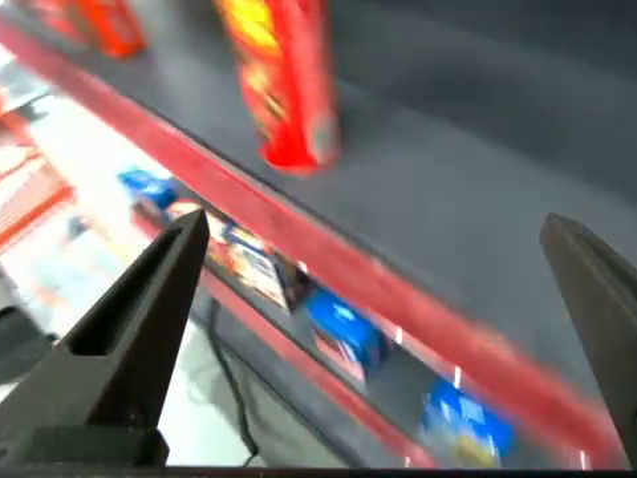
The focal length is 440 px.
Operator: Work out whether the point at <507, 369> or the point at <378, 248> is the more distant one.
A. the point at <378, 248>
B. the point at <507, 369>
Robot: A.
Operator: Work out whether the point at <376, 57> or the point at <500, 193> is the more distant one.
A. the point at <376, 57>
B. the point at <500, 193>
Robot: A.
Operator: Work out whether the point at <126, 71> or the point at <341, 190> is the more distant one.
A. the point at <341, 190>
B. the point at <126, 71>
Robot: B.
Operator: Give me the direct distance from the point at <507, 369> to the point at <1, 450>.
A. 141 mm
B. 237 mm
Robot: B.
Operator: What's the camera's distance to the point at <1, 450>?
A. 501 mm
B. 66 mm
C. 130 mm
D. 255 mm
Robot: B.
